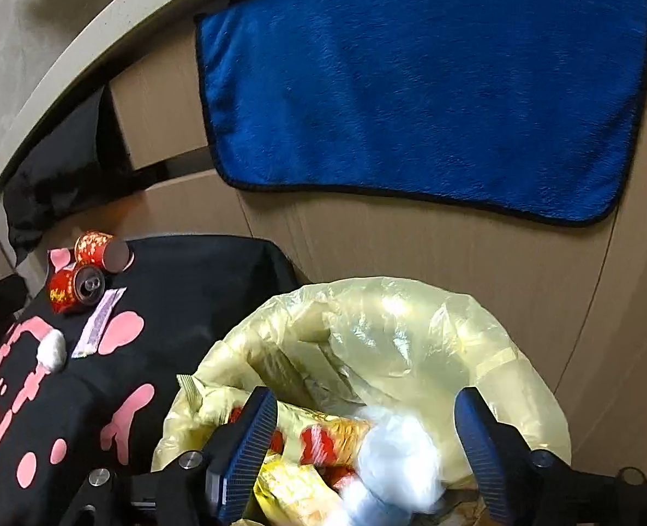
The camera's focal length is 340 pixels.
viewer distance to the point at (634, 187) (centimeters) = 17.9
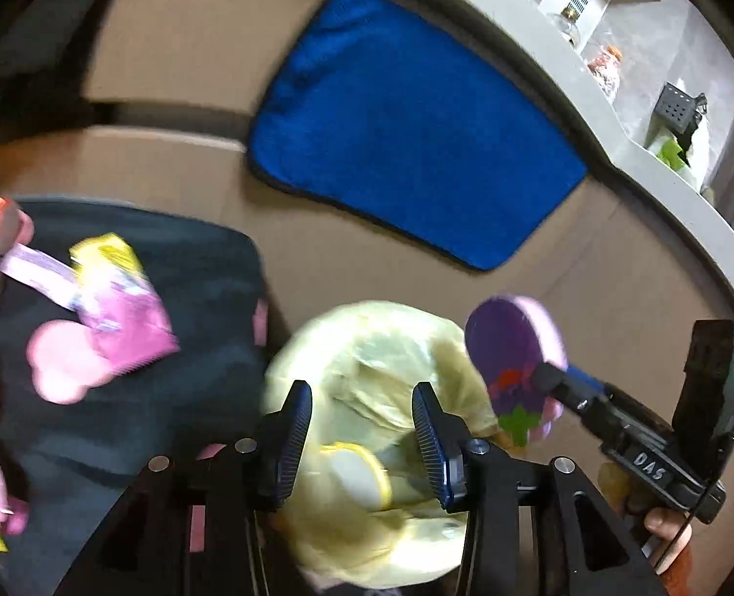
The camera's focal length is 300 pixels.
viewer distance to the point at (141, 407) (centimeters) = 13.2
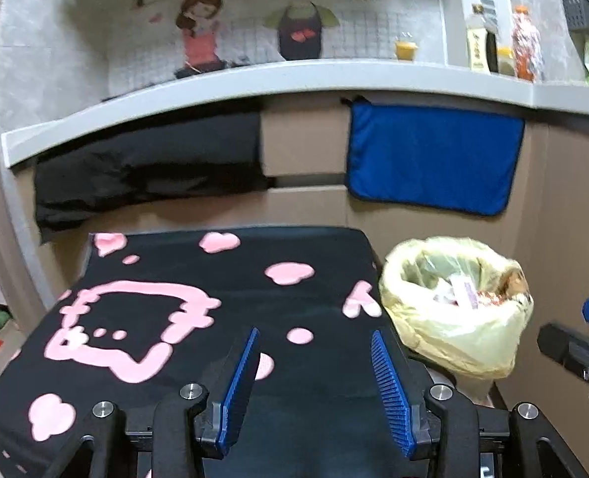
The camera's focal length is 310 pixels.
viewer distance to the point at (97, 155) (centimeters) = 55.5
